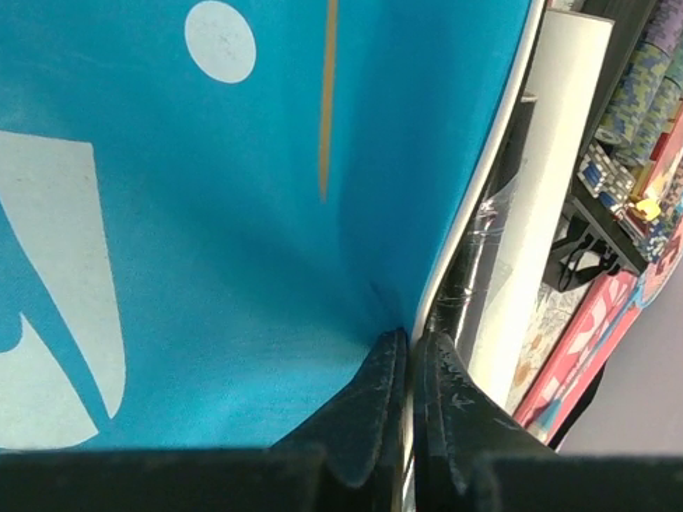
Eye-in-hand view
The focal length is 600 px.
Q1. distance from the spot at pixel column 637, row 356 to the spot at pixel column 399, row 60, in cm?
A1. about 90.5 cm

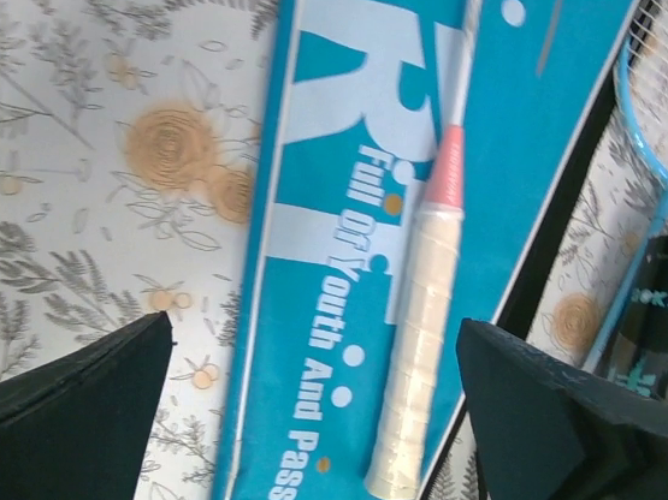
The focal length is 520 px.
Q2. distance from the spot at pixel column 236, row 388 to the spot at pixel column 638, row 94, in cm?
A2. about 32.6 cm

